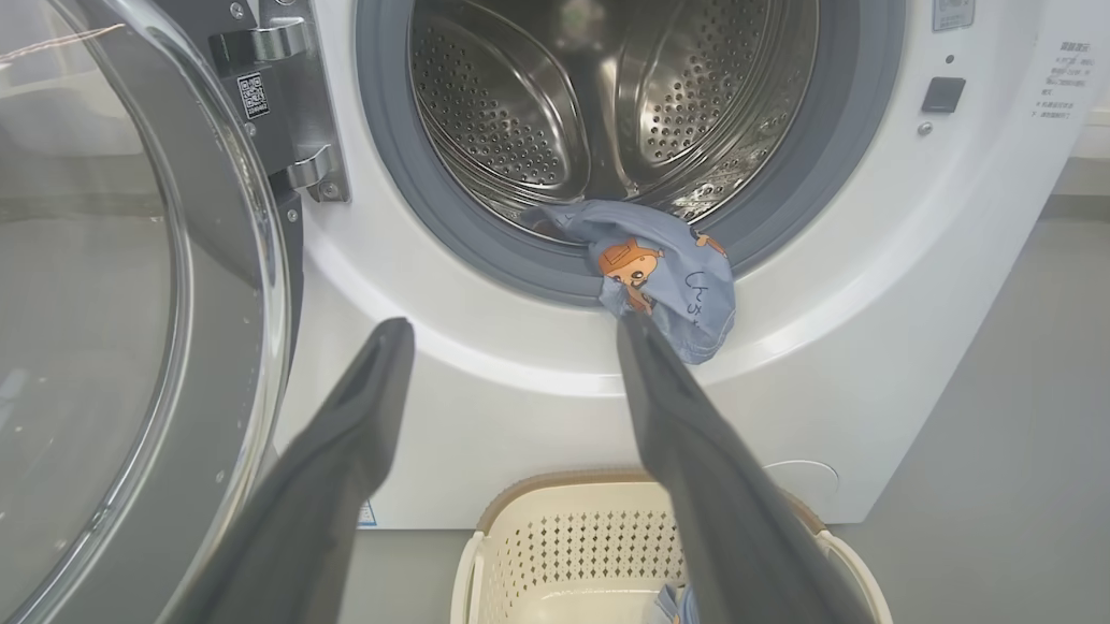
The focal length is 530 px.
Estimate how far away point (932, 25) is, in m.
0.315
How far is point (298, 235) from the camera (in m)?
0.329
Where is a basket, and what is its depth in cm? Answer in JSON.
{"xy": [570, 559], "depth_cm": 52.4}
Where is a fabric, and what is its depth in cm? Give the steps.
Pixel: (661, 263)
Opposite edges: (605, 305), (666, 214)
Apparent size = √((666 − 605)² + (305 − 214)²) = 110 px
Real size ≈ 8.7 cm
Distance from the camera = focal length × real size ÷ apparent size = 530 × 8.7 ÷ 110 = 41.9 cm
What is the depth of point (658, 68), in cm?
66.6
